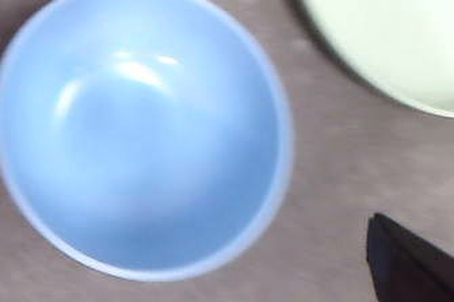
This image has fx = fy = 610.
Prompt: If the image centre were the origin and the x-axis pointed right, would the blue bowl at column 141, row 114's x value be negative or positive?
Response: negative

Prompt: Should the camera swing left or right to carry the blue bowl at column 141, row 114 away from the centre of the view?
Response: right

